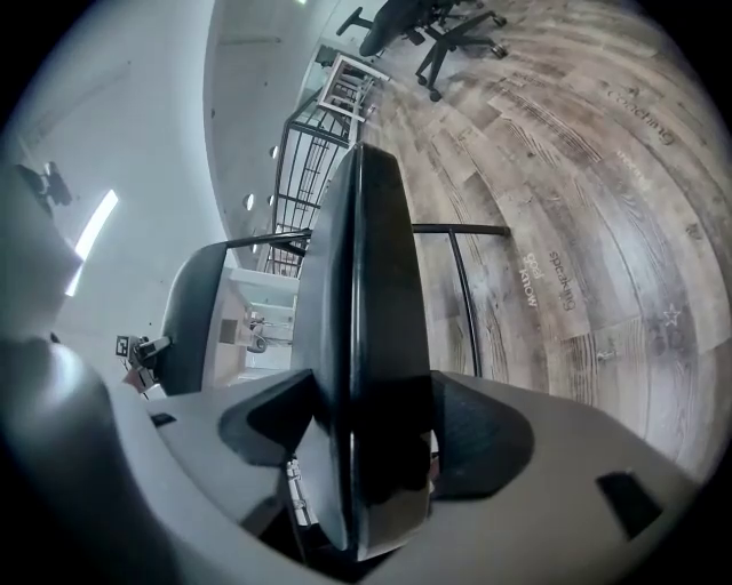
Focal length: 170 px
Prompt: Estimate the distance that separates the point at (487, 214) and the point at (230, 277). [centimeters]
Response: ~96 cm

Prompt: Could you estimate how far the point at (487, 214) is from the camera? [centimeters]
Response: ~40 cm

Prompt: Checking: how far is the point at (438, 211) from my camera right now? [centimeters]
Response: ~57 cm

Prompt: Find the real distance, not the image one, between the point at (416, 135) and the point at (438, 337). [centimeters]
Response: ~104 cm

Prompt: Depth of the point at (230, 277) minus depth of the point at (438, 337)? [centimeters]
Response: ~12 cm

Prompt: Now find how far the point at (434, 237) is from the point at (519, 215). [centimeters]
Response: ~30 cm

